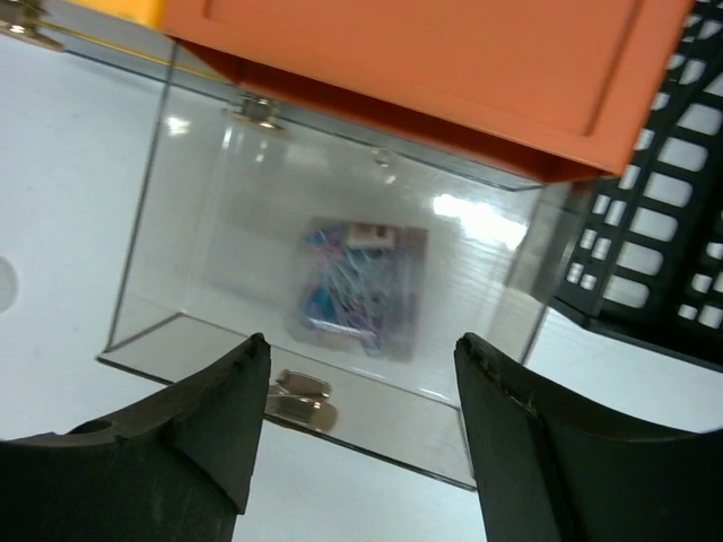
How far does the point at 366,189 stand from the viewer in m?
0.301

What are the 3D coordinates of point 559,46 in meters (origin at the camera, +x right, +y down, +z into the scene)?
(0.061, -0.072, 0.140)

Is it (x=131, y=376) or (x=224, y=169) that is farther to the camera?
(x=131, y=376)

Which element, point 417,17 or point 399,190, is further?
point 399,190

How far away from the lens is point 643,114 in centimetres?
13.9

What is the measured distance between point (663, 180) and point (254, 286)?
0.282m

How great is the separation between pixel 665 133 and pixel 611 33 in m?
0.118

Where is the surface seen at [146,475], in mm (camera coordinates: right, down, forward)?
(-33, 30, 65)

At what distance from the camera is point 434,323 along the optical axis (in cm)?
31.0

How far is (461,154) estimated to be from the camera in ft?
0.701

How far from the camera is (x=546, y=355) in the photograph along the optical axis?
12.06 inches

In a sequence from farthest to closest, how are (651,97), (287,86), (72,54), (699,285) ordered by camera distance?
(72,54) → (699,285) → (287,86) → (651,97)

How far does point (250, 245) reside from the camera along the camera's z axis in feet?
1.026

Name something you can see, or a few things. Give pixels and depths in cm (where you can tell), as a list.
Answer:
- small packet (359, 293): 31.1 cm
- clear drawer (316, 282)

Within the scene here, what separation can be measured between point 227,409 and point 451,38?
0.129m

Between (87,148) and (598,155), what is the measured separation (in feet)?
1.065

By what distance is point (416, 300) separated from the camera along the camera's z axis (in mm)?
309

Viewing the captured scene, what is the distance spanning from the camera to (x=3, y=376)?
1.120ft
